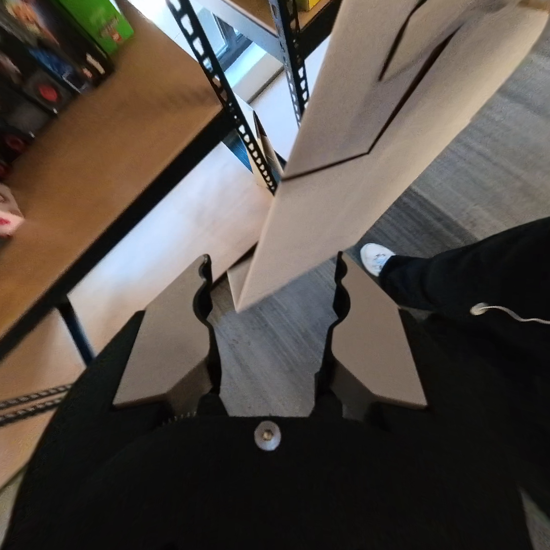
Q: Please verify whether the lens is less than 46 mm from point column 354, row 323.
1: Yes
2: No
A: 2
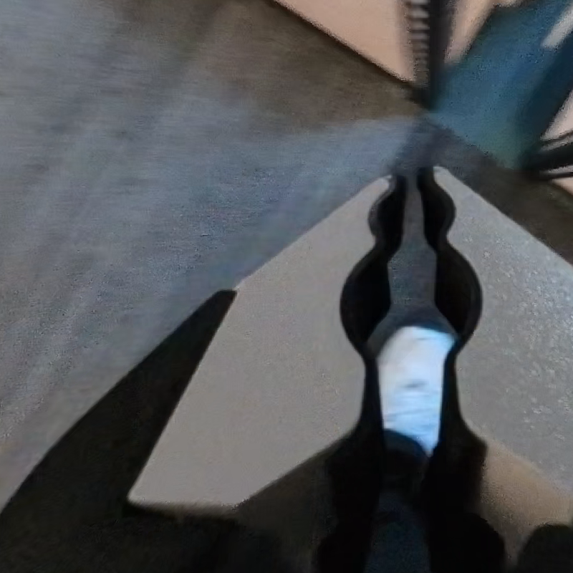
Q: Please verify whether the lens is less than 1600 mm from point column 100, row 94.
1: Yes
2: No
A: 1
